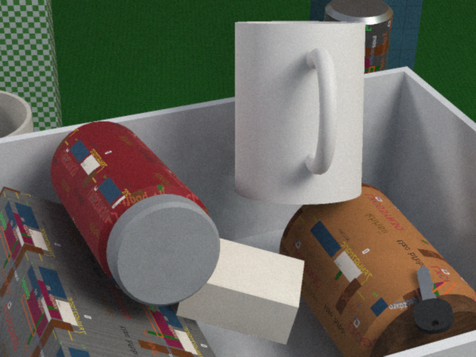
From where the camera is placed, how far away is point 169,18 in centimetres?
332.4

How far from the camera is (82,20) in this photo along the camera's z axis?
3.298 metres

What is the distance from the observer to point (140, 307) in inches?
20.05

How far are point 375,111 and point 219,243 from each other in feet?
0.801

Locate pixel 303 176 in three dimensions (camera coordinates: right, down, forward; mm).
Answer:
(38, -1, 546)

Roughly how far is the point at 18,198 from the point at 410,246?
9.17 inches

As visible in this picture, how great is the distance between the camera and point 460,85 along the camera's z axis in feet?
9.671

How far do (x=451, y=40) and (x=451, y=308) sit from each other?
283.5cm

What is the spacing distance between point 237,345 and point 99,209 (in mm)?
166

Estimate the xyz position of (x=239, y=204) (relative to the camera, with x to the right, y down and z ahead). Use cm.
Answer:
(0.1, 1.9, 68.2)

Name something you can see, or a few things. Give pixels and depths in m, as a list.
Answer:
- box (249,293): 0.508 m
- mug (293,111): 0.539 m

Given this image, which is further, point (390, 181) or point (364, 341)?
point (390, 181)

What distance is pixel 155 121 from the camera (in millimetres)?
618

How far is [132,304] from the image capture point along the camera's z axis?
1.665ft

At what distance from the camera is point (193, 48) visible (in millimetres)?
3129

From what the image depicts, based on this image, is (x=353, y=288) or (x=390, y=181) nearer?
(x=353, y=288)

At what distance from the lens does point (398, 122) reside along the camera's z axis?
69.8 centimetres

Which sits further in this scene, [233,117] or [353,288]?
[233,117]
